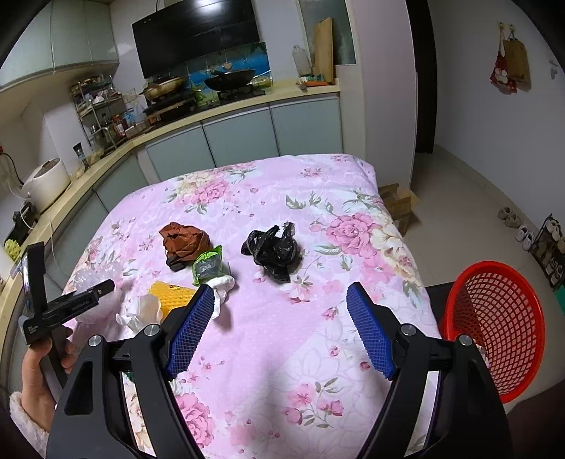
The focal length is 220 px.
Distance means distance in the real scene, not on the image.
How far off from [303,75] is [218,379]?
65.37 inches

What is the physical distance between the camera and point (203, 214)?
381 millimetres

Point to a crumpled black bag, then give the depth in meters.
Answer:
[275,251], 0.244 meters

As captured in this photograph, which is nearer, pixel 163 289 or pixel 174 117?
pixel 163 289

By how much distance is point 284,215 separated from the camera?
336 millimetres

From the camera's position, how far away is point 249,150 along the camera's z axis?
112.5cm

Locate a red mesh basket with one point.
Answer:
[500,328]

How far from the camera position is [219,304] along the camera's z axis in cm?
21.9

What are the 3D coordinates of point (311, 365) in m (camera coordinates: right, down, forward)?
(0.028, 0.121, 0.168)

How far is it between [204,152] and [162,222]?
831 millimetres

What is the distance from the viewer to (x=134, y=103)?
117.5cm

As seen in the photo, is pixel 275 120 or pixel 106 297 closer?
pixel 106 297

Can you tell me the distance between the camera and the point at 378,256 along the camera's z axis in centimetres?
24.1

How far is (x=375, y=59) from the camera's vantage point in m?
0.63

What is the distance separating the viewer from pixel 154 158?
3.425 ft

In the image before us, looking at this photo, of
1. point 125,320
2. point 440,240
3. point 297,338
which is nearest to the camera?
point 297,338

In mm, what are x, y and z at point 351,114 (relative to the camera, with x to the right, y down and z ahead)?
(352, -585, 933)

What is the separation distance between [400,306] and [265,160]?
1.367 feet
